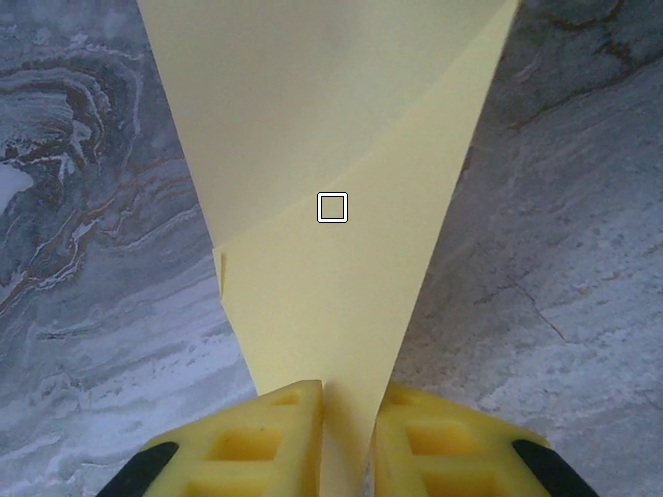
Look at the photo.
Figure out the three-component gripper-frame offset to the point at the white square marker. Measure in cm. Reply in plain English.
For the jaws to reach the point at the white square marker, they need to travel 0.3 centimetres to the left, 3.4 centimetres up and 3.7 centimetres forward.

